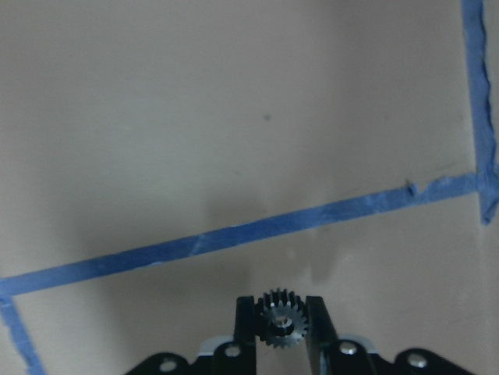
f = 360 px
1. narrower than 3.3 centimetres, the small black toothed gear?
Yes.
